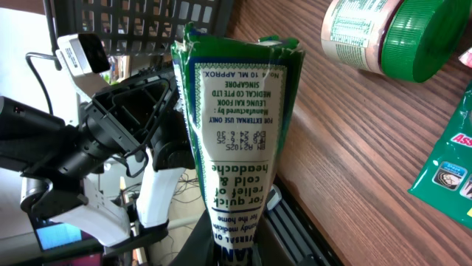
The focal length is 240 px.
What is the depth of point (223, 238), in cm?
6.9
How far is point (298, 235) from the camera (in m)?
0.32
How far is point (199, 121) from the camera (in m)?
0.07
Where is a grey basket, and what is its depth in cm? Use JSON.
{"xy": [136, 26], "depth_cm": 36.4}
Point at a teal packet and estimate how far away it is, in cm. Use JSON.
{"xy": [441, 188], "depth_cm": 18.8}
